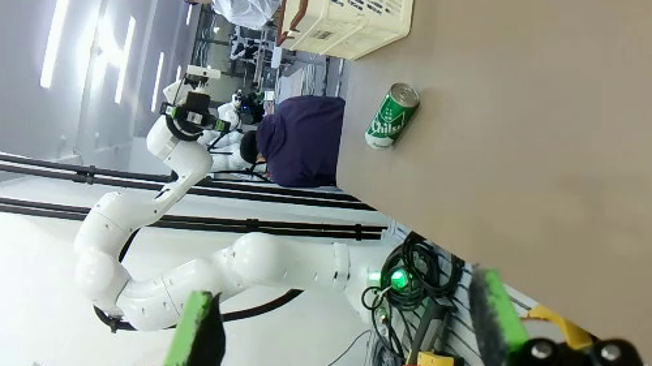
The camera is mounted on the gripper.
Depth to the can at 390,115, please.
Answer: 78.6 cm
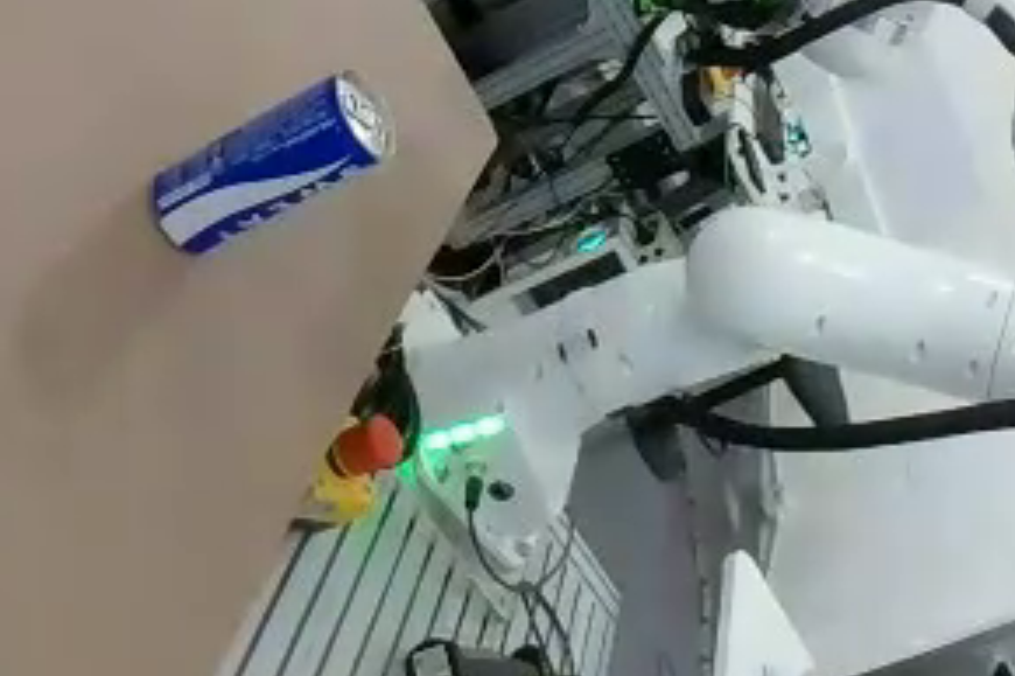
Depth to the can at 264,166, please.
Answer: 64.2 cm
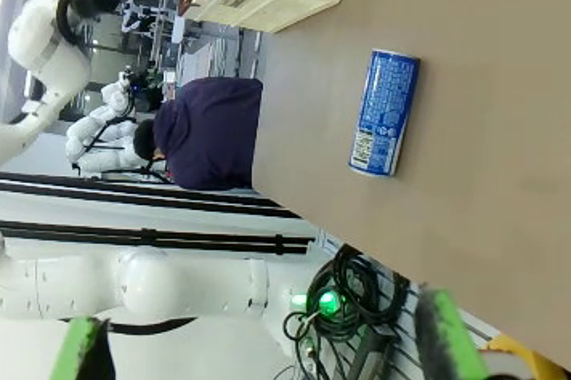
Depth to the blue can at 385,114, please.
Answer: 59.3 cm
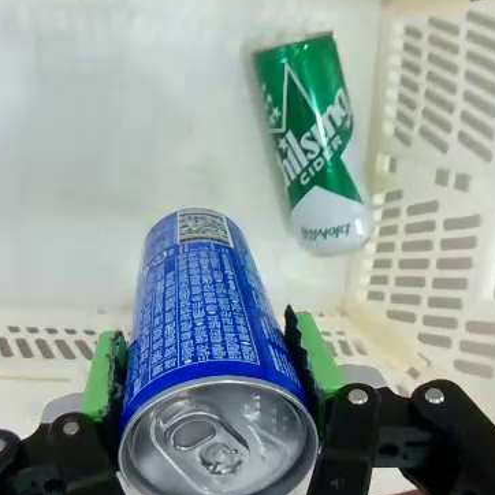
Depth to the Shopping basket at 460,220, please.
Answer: 24.3 cm
